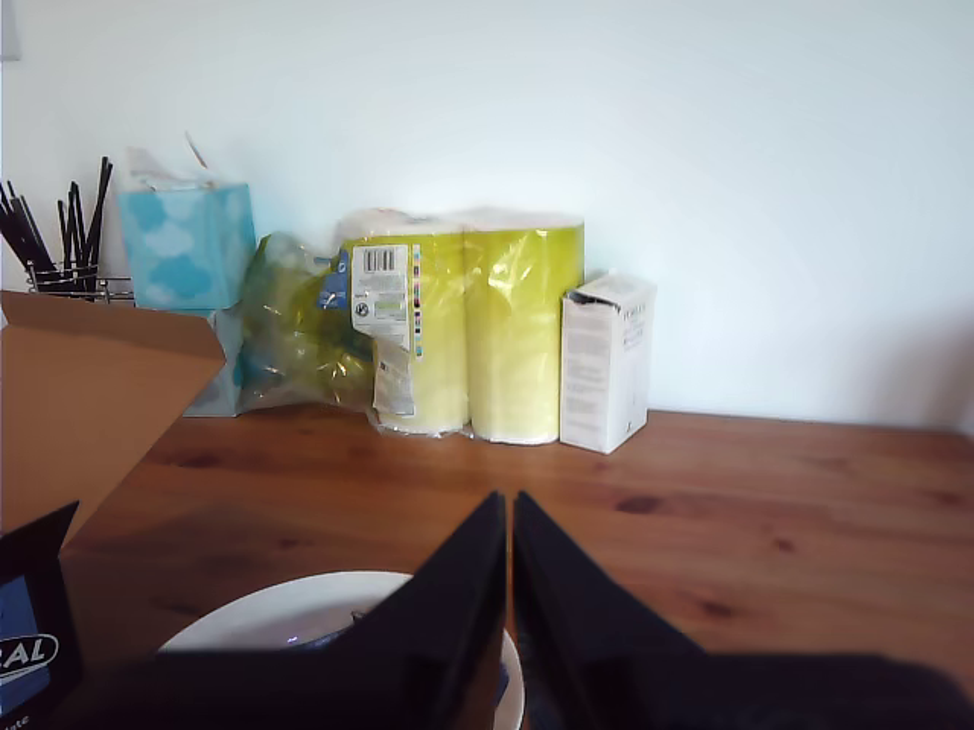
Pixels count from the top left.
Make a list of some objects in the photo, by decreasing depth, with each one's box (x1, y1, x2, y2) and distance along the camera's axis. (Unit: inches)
1. black wire basket: [26, 262, 134, 303], 32.6 in
2. black stick: [58, 201, 78, 292], 32.2 in
3. blue tissue box: [183, 307, 244, 417], 29.8 in
4. clear plastic bag: [239, 234, 374, 411], 29.3 in
5. blue tissue box: [119, 184, 257, 310], 27.8 in
6. yellow paper towel roll: [338, 208, 469, 433], 26.6 in
7. yellow paper towel roll: [457, 210, 584, 444], 24.6 in
8. white box: [560, 274, 656, 453], 24.1 in
9. cardboard box: [0, 292, 224, 728], 17.4 in
10. white bowl: [161, 572, 525, 730], 15.7 in

